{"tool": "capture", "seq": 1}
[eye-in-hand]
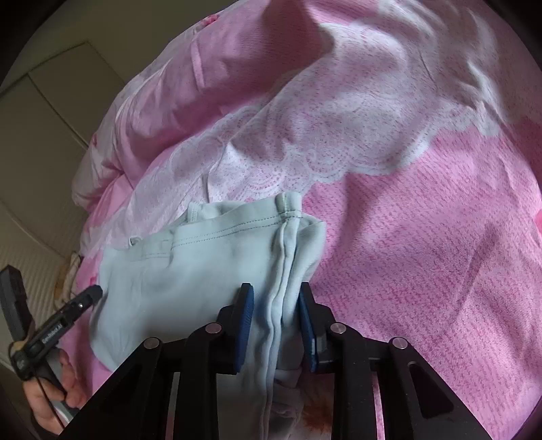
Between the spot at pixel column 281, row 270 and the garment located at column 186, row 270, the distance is 3.4 inches.
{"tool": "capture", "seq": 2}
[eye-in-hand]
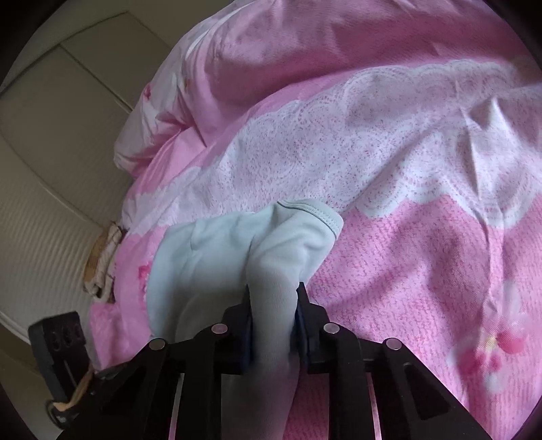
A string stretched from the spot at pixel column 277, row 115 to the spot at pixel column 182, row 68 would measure 12.4 inches.
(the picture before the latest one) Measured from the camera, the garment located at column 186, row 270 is 6.1 inches away.
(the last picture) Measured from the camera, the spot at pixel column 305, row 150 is 6.3 inches away.
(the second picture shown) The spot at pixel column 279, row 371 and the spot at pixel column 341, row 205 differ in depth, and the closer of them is the spot at pixel column 279, row 371.
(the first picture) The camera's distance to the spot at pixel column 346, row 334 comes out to 2.7 inches.
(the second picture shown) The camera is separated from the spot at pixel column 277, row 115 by 6.5 inches.
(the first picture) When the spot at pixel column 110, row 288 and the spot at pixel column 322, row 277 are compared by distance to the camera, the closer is the spot at pixel column 322, row 277.
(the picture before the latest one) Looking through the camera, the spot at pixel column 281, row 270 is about 4.3 inches away.
